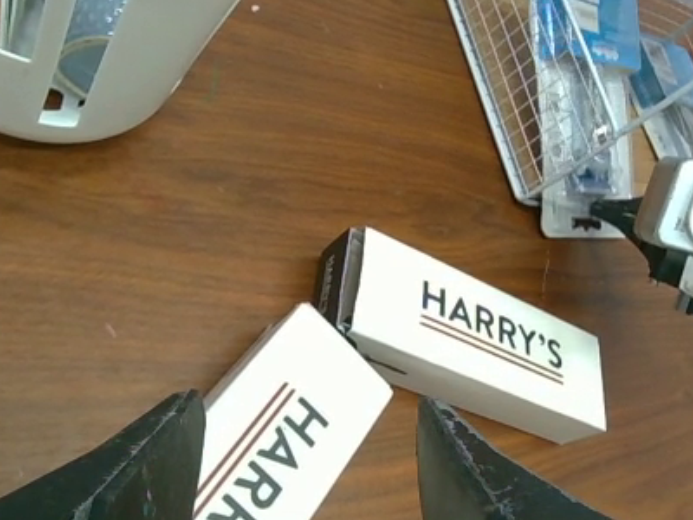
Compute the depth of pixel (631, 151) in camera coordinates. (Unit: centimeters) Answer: 53.5cm
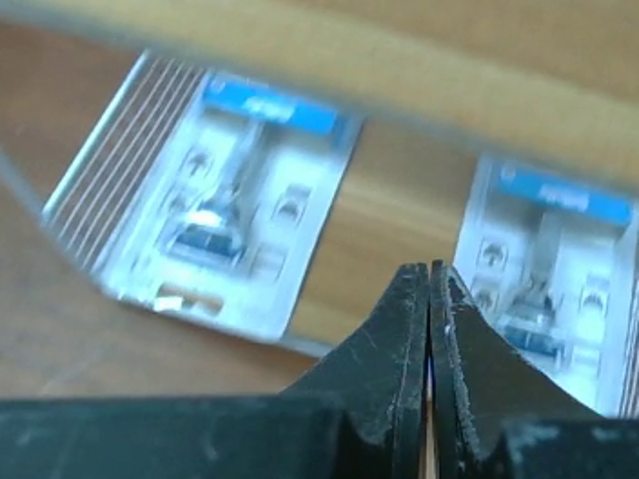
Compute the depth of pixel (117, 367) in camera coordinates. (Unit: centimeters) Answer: 40.6cm
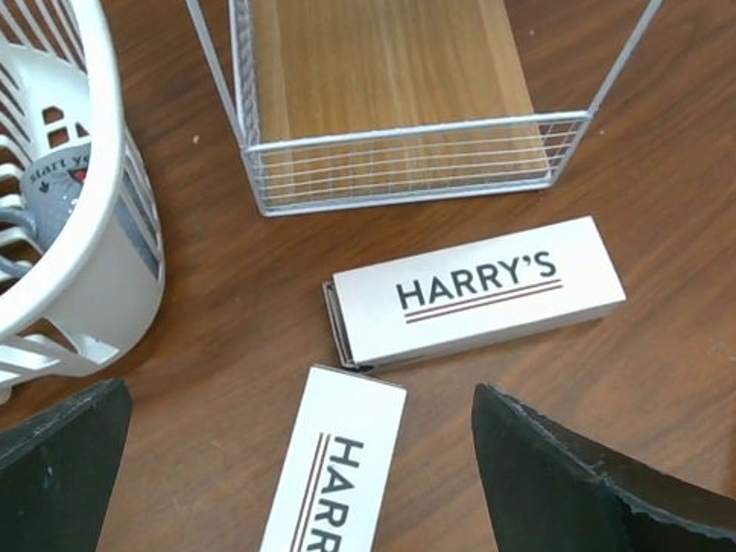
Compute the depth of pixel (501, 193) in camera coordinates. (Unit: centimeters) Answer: 41.5cm
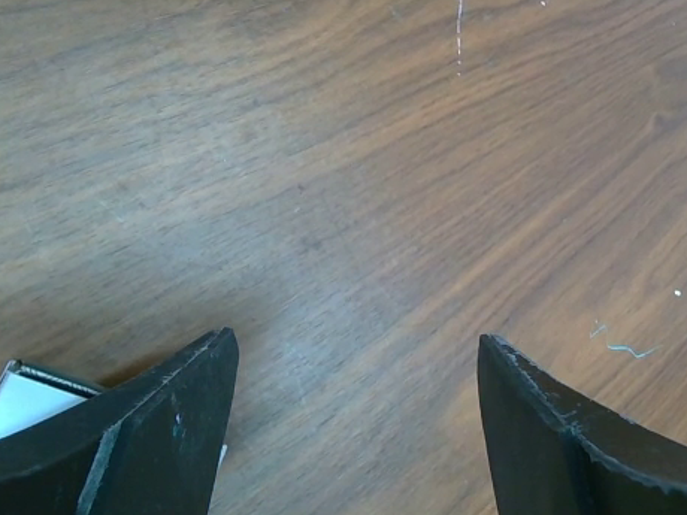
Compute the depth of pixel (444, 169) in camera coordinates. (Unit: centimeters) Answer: 24.2cm
